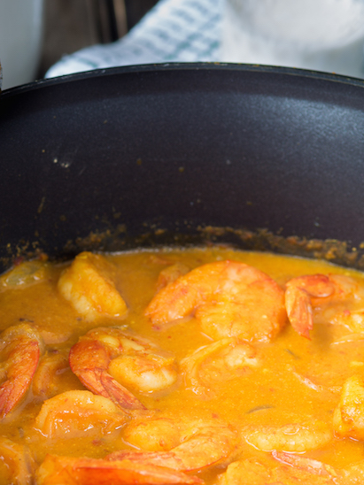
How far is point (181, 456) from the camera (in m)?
0.78
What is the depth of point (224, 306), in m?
0.84
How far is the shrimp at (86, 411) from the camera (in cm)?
79.1
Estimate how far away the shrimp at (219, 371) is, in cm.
81.7
